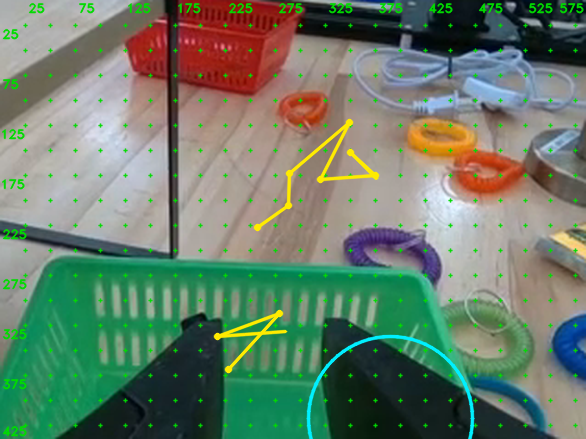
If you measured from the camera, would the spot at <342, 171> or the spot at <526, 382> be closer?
the spot at <526, 382>
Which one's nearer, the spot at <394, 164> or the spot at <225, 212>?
the spot at <225, 212>
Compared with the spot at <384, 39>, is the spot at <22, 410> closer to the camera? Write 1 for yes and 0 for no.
1
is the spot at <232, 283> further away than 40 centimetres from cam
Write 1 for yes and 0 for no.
0
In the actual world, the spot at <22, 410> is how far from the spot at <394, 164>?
33.1 centimetres
